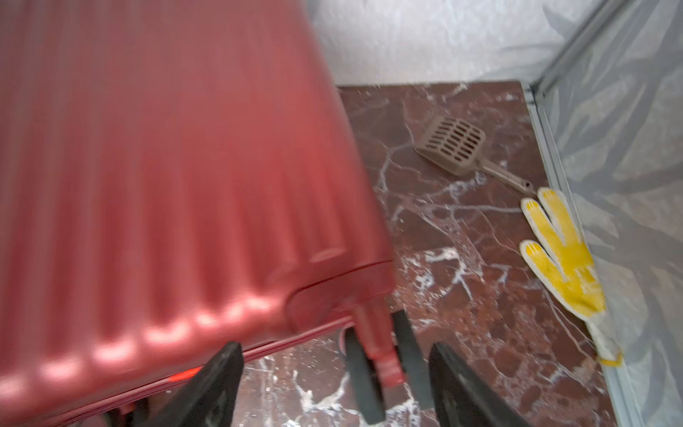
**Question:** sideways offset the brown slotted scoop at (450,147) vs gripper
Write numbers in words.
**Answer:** Twenty centimetres to the right

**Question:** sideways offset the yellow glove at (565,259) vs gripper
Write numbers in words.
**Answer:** Thirty-four centimetres to the right

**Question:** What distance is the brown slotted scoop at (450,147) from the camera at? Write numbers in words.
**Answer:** Forty-one centimetres

